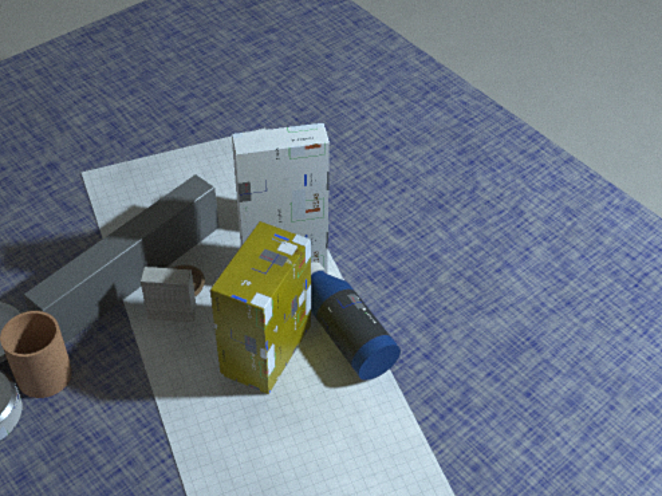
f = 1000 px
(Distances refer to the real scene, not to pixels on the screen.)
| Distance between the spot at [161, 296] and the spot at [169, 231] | 8.9 cm |
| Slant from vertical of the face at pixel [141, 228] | 89 deg |
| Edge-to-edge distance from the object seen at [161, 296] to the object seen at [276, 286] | 6.4 cm |
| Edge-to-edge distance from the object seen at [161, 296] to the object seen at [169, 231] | 2.9 cm |
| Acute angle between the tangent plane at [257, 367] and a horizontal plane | 90 deg |
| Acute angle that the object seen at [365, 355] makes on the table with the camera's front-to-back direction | 32 deg |
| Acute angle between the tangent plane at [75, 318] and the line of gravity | 0 deg |
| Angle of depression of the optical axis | 49 deg |
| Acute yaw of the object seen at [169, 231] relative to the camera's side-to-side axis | 48 deg |
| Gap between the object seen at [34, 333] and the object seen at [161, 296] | 9.8 cm |
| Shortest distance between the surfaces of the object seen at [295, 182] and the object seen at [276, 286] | 3.2 cm |
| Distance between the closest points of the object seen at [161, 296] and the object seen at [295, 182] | 6.3 cm |
